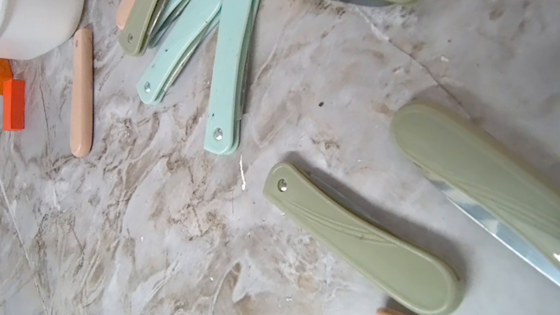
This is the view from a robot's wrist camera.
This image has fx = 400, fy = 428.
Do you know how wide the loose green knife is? 2 centimetres
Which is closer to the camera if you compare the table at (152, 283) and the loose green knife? the loose green knife
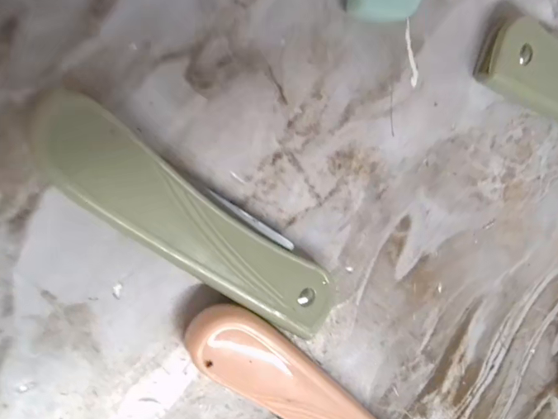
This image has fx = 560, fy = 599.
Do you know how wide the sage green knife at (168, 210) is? 2 centimetres
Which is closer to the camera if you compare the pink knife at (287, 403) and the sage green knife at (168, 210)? the sage green knife
